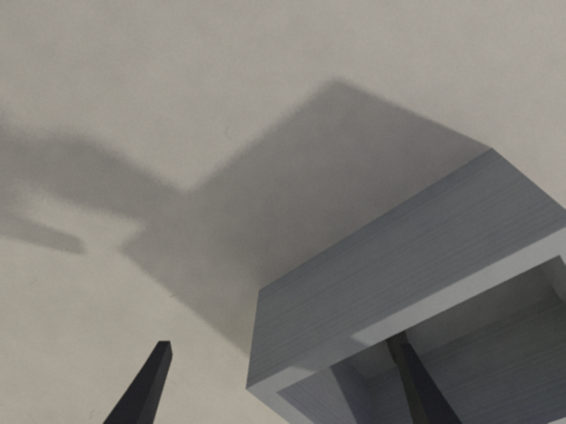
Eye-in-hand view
<question>Tell me the distance from the viewpoint to the tray near <412, 282>.</question>
<answer>Depth: 4.5 inches.</answer>
<question>From the camera, how far is the spot at pixel <439, 367>?</question>
<answer>That's 6.8 inches.</answer>
<question>Need to know how much deeper the spot at pixel <95, 313> is than the spot at pixel <362, 113>.</question>
<answer>Around 2.0 inches deeper.</answer>
<question>How far off is the spot at pixel <257, 257> from whoever took this picture?</question>
<answer>Roughly 6.4 inches.</answer>
<question>What distance separates the spot at pixel <26, 105> from the camera?</question>
<answer>The camera is 5.3 inches from the spot at pixel <26, 105>.</answer>
<question>I need the actual distance from the spot at pixel <95, 313> to the tray near <412, 282>, not the on-screen one.</question>
<answer>Around 5.7 inches, point to point.</answer>
